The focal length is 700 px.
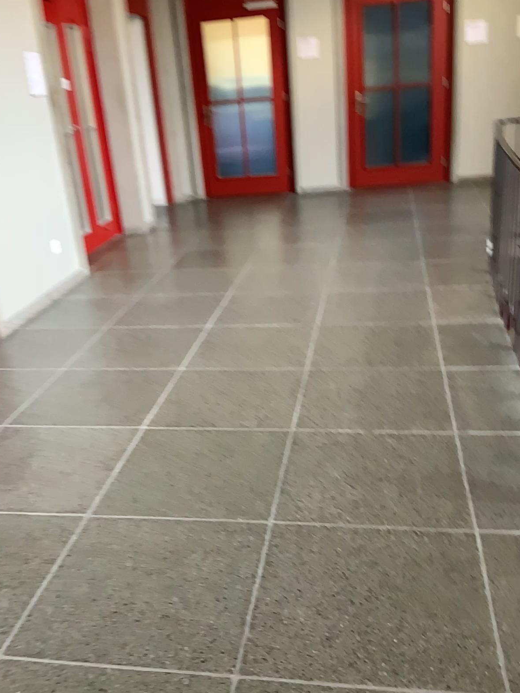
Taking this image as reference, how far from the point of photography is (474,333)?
3.98 m

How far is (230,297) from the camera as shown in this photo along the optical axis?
16.1 feet

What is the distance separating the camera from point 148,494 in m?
2.68

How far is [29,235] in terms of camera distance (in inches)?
196

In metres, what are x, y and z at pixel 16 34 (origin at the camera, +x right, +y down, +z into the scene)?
(-1.66, -2.13, 4.81)

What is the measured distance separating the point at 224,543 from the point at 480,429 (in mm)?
1243

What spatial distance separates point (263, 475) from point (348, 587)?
0.71 meters

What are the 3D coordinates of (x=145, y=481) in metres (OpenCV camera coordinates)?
(-0.46, 0.54, 2.77)

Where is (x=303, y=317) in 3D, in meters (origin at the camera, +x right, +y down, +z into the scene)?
(0.27, -0.18, 4.43)

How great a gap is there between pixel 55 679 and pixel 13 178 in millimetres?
3721

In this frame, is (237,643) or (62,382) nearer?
(237,643)

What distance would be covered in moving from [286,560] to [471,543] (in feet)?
1.96

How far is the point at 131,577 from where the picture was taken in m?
2.24

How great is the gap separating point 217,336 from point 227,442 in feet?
4.24

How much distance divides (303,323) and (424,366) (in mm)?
957

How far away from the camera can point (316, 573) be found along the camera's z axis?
2198 mm

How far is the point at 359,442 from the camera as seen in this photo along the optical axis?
2.93m

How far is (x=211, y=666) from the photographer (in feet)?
6.17

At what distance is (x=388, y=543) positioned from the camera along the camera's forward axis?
90.8 inches
